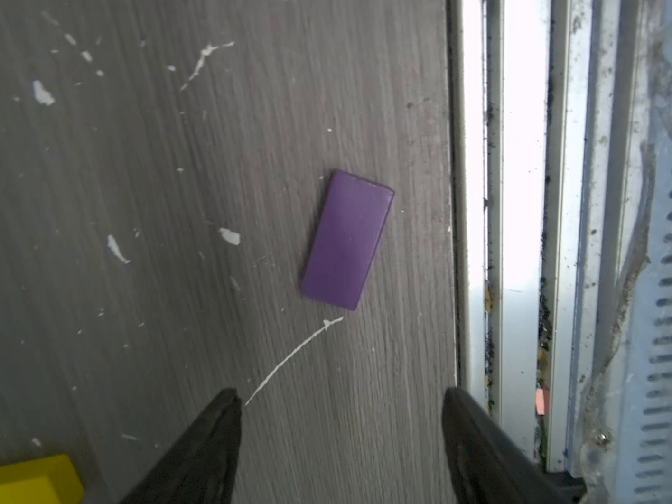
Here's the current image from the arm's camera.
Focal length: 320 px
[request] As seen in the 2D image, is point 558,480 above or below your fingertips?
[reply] In the 2D image, point 558,480 is below the fingertips.
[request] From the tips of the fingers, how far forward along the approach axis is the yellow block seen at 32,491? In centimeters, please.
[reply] 3.9 cm ahead.
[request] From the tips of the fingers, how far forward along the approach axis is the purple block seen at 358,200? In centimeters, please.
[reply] 7.5 cm ahead.
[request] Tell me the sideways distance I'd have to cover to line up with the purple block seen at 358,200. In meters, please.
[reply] Roughly 0.010 m to the right.
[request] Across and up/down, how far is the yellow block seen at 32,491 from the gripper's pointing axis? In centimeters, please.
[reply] It's 17.8 cm to the left and 12.4 cm down in the gripper's frame.
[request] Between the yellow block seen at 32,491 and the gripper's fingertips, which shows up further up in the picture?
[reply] In the picture, the gripper's fingertips appear further up.
